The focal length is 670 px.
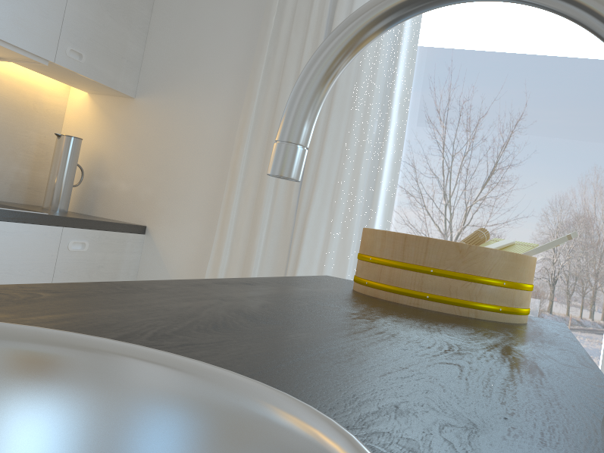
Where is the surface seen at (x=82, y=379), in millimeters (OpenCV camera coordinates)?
(-155, 108, 480)

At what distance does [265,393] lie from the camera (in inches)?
17.0

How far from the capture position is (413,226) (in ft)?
9.43

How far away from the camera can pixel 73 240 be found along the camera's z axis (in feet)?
8.79

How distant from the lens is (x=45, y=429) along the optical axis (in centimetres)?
47

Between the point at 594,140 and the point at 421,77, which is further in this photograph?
the point at 421,77

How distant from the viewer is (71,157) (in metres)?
3.10

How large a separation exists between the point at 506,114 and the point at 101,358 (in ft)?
8.42

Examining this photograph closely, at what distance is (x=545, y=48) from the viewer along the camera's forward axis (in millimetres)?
2748

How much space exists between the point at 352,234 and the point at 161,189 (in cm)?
99

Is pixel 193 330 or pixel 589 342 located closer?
pixel 193 330

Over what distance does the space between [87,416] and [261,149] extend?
2.52 meters

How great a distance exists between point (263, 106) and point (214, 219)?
0.56 meters

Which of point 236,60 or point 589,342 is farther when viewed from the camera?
point 236,60

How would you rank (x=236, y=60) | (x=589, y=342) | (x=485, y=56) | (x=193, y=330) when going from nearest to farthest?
(x=193, y=330) < (x=589, y=342) < (x=485, y=56) < (x=236, y=60)

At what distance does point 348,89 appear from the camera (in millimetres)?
2818

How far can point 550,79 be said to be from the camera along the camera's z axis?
2.73m

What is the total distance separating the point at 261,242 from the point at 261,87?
0.69m

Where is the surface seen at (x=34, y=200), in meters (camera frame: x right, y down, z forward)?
(-1.31, -0.13, 3.27)

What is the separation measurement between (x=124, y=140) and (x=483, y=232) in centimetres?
212

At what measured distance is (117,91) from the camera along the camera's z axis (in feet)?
10.2

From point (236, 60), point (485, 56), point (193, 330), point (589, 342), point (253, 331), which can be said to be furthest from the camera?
point (236, 60)

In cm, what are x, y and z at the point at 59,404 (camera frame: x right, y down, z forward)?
(-17, 12, 48)
